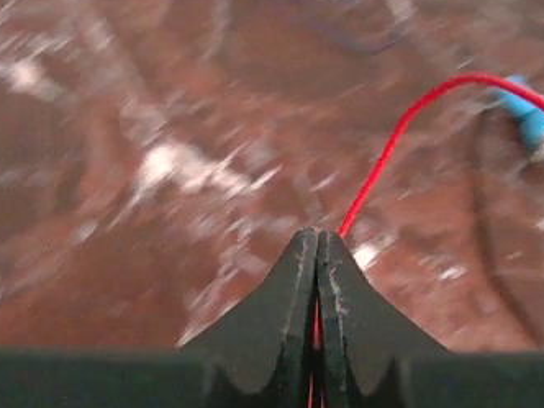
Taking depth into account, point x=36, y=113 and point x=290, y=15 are 22 cm apart.
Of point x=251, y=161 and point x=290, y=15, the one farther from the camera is point x=290, y=15.
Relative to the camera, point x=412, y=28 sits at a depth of 55 cm.
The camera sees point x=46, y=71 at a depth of 38 cm.
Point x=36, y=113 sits 37 cm from the camera.
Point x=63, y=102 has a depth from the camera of 38 cm.
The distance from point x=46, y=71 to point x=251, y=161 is 13 cm.
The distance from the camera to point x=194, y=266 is 36 cm.
